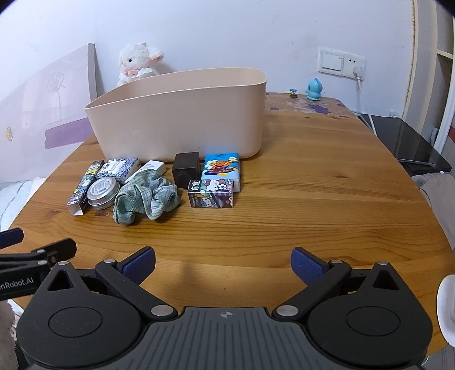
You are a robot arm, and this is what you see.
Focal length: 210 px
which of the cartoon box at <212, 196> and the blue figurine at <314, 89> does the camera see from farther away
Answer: The blue figurine.
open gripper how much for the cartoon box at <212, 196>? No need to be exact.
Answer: 3 centimetres.
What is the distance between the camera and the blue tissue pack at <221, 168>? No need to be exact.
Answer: 27 centimetres.
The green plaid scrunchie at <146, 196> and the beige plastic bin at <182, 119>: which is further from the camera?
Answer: The beige plastic bin.
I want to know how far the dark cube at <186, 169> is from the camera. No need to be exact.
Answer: 26 centimetres.
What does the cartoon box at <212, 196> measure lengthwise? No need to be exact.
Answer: 5 centimetres.
